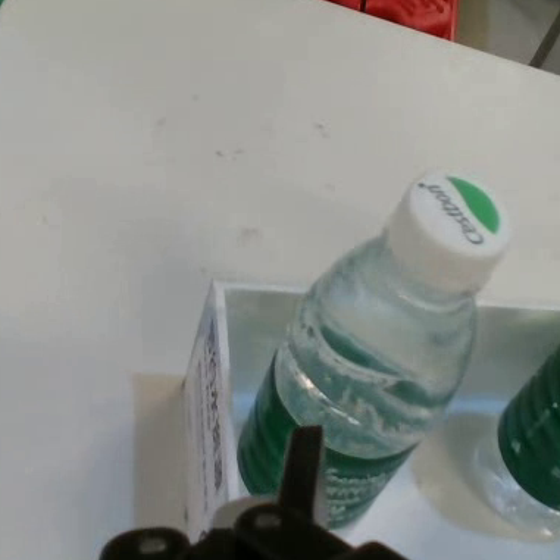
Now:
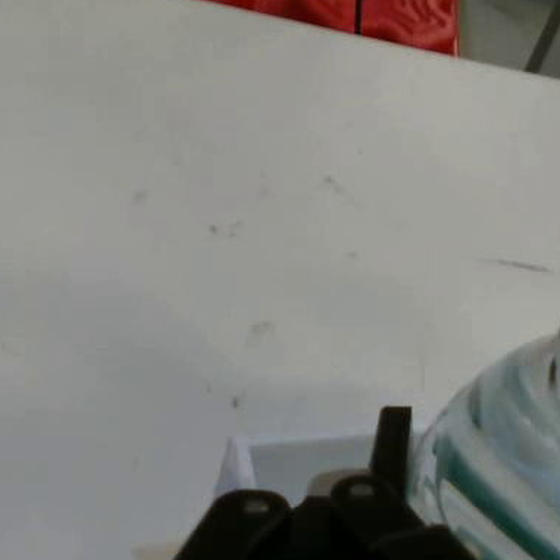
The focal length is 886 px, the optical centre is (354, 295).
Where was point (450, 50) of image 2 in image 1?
[445, 34]
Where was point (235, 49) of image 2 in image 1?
[254, 12]
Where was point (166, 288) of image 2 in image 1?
[177, 195]
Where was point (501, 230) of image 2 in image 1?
hidden
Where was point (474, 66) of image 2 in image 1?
[455, 47]
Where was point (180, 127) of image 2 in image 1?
[200, 70]
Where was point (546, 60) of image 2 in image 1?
[549, 55]
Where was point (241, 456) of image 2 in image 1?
[218, 294]
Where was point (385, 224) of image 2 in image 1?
[361, 166]
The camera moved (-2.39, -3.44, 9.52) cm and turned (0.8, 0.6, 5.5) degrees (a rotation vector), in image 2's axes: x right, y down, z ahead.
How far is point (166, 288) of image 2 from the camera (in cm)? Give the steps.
Match in image 1: (177, 195)
Lens distortion: small
Without the rotation = (177, 195) rotated by (-0.8, -0.6, -5.5) degrees = (159, 225)
Disparity in y = 225 − 288 = -63 px
Pixels from centre = 225 − 295 = -70 px
Depth = (focal length × move down − pixels from centre × move ahead) / disparity = (886 × (-3.44) − (-70) × 9.52) / (-63) = (-3047.84 − (-666.4)) / (-63) = -2381.44 / (-63) = 37.8 cm
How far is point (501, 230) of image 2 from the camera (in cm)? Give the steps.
Match in image 1: hidden, so can't triangulate
Estimated depth ≈ 45.2 cm
